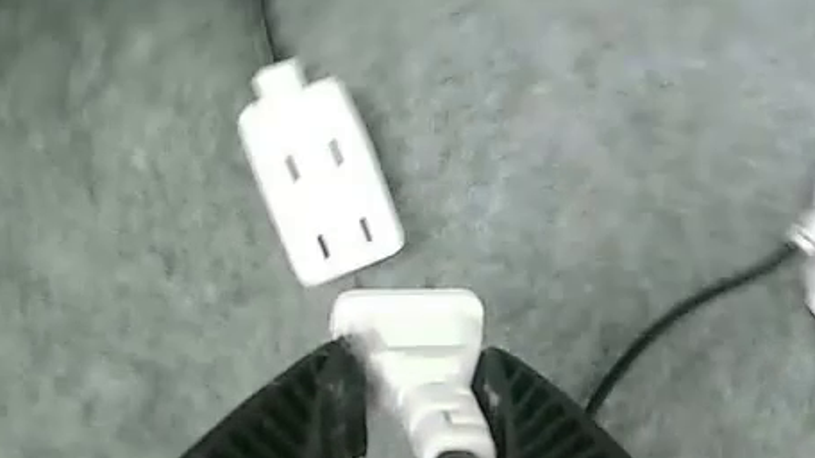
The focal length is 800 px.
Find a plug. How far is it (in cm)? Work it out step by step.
Location: (306, 142)
Endpoints: (277, 64), (354, 270)
Size in pixels = sqrt((354 - 277)**2 + (270 - 64)**2) = 220 px
Actual size ~ 5.8 cm
Distance = focal length * actual size / size in pixels = 800 * 5.8 / 220 = 21.1 cm
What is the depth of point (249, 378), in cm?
23.1
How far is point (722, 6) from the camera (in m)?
0.252
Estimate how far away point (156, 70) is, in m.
0.211
